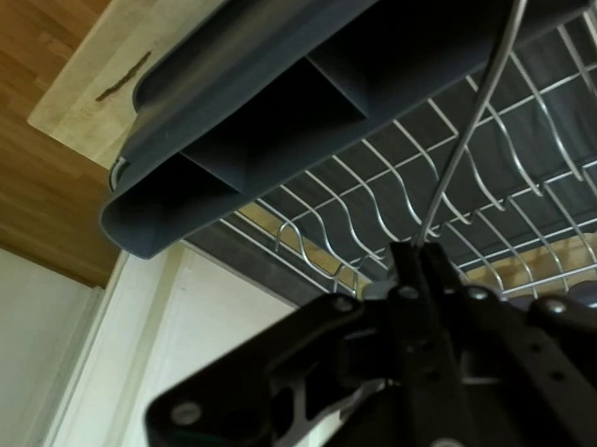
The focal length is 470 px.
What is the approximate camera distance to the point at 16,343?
7.911ft

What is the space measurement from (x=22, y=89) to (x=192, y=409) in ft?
6.211

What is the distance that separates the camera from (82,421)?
1.513 meters

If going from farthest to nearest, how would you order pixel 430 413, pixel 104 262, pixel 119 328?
pixel 104 262, pixel 119 328, pixel 430 413

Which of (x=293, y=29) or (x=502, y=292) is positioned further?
(x=502, y=292)

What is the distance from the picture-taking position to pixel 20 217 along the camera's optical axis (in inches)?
90.42

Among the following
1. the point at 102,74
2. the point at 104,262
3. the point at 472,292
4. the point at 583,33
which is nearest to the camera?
the point at 472,292

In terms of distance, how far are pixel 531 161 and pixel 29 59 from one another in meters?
1.658

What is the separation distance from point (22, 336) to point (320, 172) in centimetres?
253.5

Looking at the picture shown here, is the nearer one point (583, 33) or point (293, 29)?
point (293, 29)

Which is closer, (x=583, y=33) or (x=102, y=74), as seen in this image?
(x=583, y=33)

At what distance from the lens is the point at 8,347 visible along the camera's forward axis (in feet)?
7.813

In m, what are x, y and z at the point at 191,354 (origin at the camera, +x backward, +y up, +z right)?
(-1.923, -0.524, -0.425)

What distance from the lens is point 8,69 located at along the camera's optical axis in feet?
5.285

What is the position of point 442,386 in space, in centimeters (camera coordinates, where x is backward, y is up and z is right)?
(-8.3, -2.9, 2.6)

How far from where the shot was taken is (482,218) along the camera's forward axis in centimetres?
42.5

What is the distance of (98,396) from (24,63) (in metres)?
1.107

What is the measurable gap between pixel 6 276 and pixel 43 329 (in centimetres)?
32.5

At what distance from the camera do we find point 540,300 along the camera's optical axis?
0.119 m

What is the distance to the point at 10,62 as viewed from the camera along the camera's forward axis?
1591 mm

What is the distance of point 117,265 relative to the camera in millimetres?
1925

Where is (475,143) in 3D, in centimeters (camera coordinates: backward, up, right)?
(-35.9, 6.2, 13.8)

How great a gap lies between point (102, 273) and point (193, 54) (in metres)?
2.550
